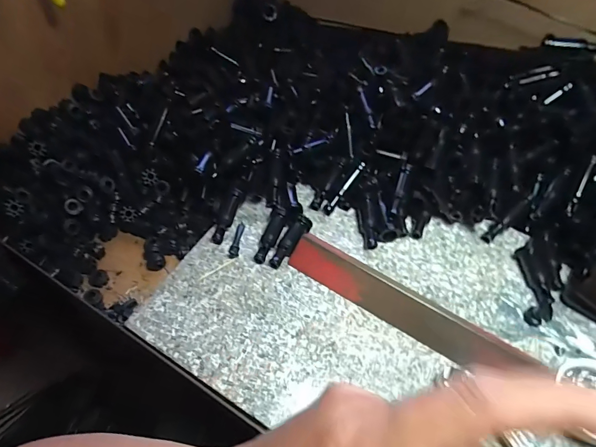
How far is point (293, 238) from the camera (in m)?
0.420
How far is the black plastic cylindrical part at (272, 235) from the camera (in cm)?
43.0
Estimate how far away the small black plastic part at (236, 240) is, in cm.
43.2
